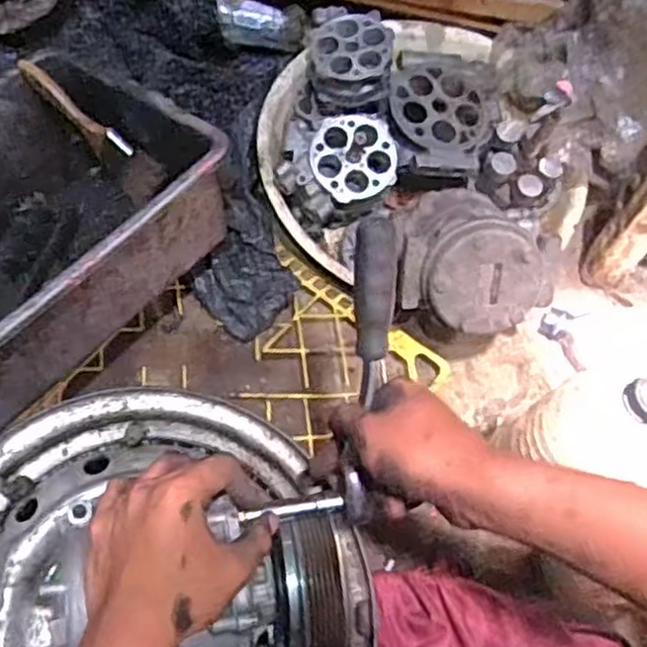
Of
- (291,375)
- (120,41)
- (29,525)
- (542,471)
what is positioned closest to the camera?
(542,471)

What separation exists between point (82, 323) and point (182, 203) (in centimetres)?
14.2

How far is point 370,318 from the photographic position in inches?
18.55

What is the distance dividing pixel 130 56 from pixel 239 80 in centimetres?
13.6

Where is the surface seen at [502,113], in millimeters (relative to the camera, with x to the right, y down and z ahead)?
(217, -258, 931)

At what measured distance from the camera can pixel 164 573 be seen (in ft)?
1.340

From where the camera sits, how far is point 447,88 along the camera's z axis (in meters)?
0.826

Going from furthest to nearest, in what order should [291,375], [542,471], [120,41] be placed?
[120,41], [291,375], [542,471]

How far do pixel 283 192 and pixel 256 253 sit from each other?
7.5 cm

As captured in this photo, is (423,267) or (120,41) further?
(120,41)

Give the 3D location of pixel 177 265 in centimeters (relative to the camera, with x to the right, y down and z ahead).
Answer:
(-14.3, -5.7, 71.5)

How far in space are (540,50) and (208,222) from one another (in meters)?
0.460

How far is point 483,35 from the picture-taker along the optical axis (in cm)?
92.1

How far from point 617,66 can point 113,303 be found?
573 mm

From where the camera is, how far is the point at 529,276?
2.259ft

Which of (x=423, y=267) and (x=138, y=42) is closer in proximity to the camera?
(x=423, y=267)

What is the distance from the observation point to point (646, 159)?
2.678 feet

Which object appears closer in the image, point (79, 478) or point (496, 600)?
point (79, 478)

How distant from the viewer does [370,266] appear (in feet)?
1.512

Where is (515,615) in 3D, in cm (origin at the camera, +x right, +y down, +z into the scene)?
(17.4, 26.7, 69.3)

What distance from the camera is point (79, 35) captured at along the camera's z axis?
0.873 m

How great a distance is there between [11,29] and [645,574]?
33.25 inches

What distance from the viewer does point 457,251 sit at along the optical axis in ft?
2.218
